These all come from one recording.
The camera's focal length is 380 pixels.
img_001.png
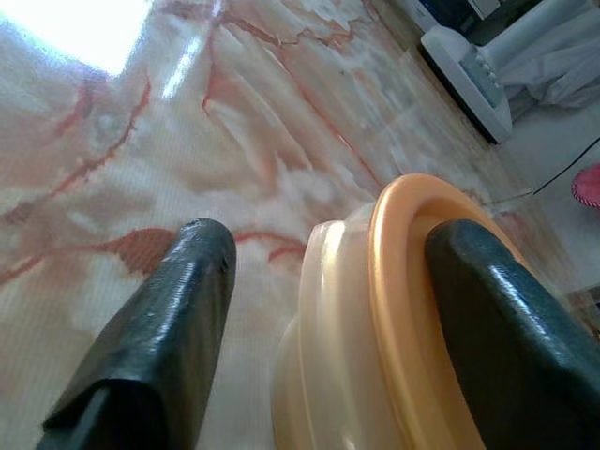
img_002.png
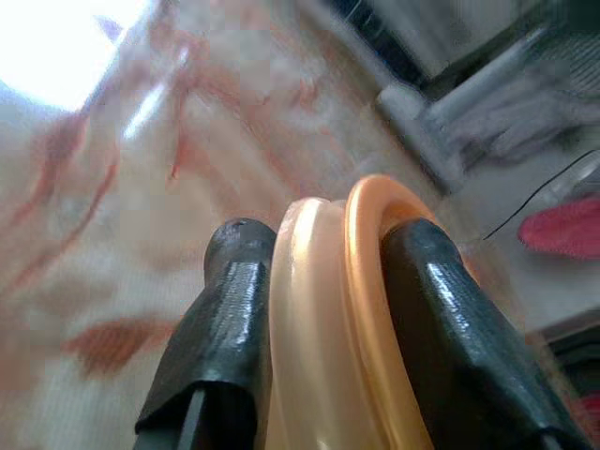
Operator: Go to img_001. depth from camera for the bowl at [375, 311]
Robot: It's roughly 79 millimetres from the lens.
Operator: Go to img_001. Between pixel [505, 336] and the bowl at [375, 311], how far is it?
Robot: Somewhere around 24 millimetres.
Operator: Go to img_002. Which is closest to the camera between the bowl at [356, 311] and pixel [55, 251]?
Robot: The bowl at [356, 311] is closer.
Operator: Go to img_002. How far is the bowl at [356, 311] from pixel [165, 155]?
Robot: approx 146 millimetres
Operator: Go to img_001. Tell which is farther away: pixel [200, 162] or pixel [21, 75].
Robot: Farther: pixel [200, 162]
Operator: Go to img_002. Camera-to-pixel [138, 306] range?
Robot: Roughly 130 millimetres.
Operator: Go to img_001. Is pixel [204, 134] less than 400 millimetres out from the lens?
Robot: Yes
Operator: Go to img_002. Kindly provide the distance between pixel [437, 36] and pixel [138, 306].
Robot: Roughly 1115 millimetres in a straight line.
